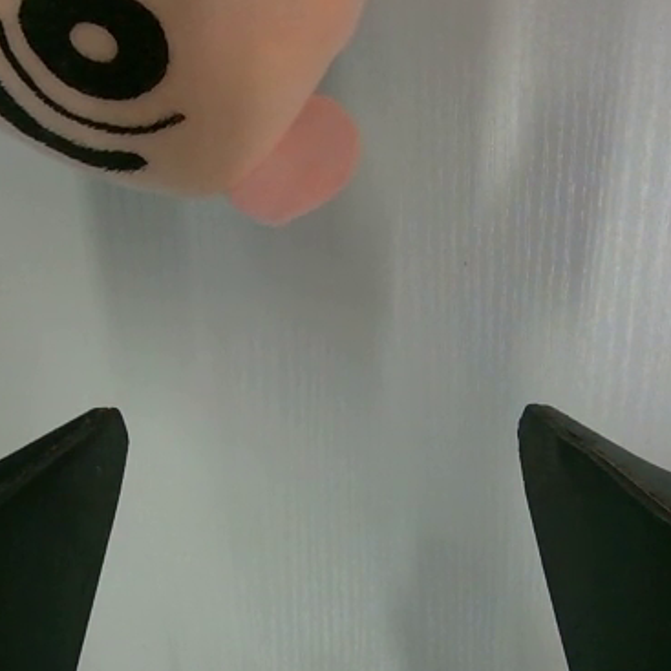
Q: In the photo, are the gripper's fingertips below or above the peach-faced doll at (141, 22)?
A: Below
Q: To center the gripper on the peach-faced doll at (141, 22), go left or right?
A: Left
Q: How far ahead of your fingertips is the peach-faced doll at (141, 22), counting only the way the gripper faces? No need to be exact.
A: ~3 centimetres
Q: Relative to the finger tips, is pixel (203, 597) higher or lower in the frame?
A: Lower
